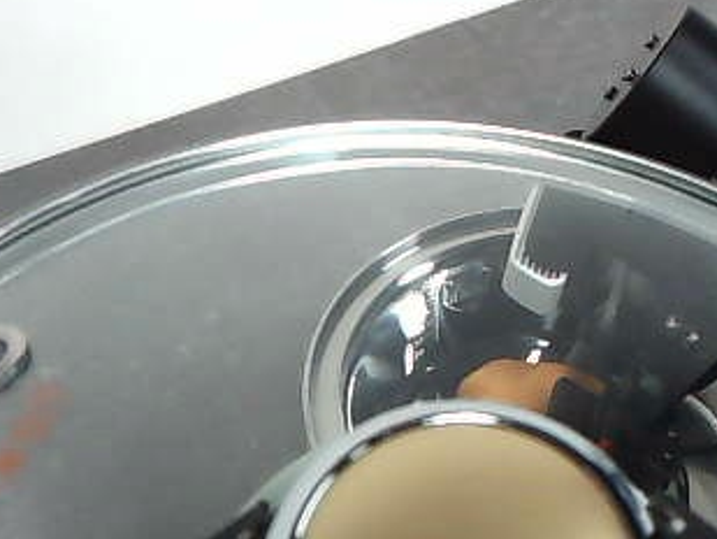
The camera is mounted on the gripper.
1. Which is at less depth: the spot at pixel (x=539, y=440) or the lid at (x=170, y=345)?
spot at pixel (x=539, y=440)
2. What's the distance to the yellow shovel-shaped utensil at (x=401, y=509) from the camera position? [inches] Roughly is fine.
Not found.
